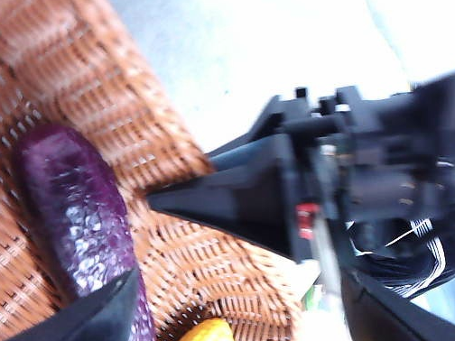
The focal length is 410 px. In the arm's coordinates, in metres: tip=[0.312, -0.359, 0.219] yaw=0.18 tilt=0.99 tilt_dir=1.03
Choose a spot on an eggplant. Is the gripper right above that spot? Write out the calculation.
Eggplant: pixel (79, 234)
Going straight down, the gripper lands at: (239, 281)
Offset right in the image: about -0.012 m
Offset up in the image: about 0.032 m
Image right, in the arm's axes = (cos(yaw), sin(yaw)) = (cos(0.18), sin(0.18)) = (0.984, 0.179)
Image up, in the arm's axes = (-sin(yaw), cos(yaw)) = (-0.179, 0.984)
Move = offset right * image right + offset up * image up = -0.012 * (0.984, 0.179) + 0.032 * (-0.179, 0.984) = (-0.018, 0.029) m
Goal = tip + move = (0.312, -0.359) + (-0.018, 0.029) = (0.294, -0.330) m
Length of the move = sqrt((-0.018)^2 + 0.029^2) = 0.034 m
Lined up (within 0.02 m)? 0.034 >= 0.02, so no
